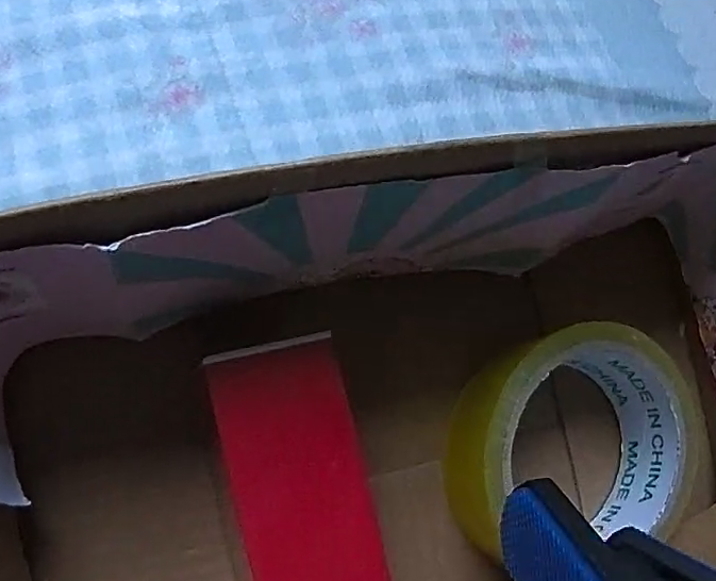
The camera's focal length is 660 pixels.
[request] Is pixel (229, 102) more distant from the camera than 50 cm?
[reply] No
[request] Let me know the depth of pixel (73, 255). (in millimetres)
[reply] About 142 mm
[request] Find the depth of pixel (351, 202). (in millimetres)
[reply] About 165 mm
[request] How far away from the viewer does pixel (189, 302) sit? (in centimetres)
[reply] About 20 cm
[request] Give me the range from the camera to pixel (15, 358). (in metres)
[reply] About 0.19 m
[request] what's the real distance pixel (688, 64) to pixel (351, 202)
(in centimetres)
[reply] About 28 cm
